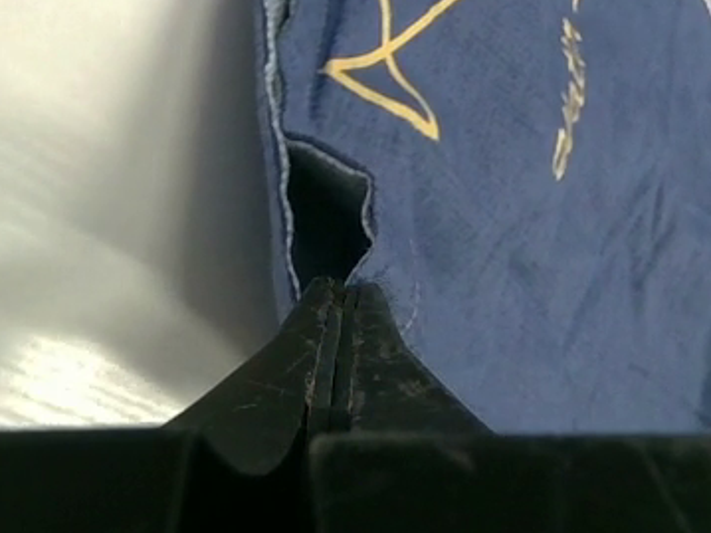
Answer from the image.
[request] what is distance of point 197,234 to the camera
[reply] about 18.5 centimetres
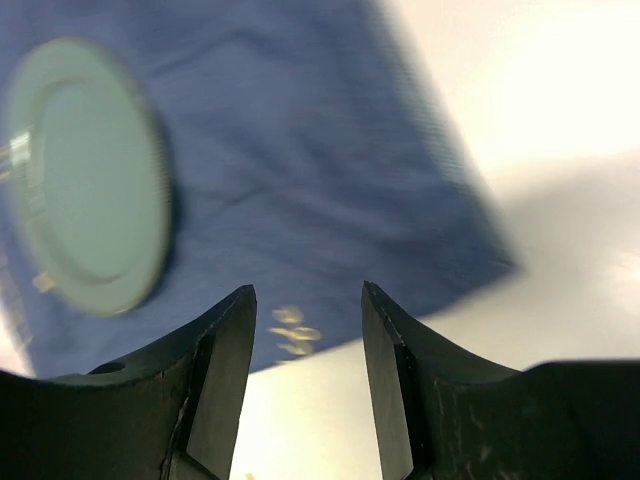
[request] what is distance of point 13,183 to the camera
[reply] about 36.2 centimetres
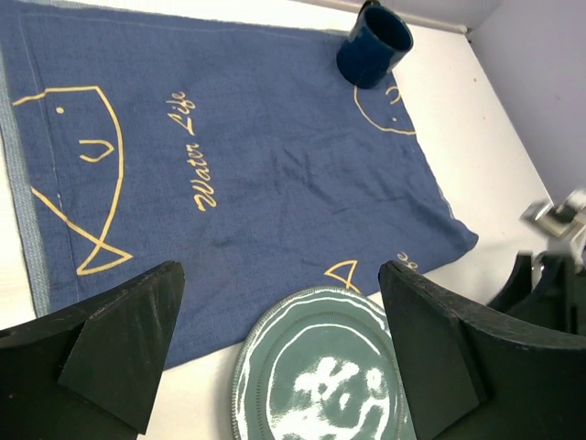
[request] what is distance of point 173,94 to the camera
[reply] about 40.9 centimetres
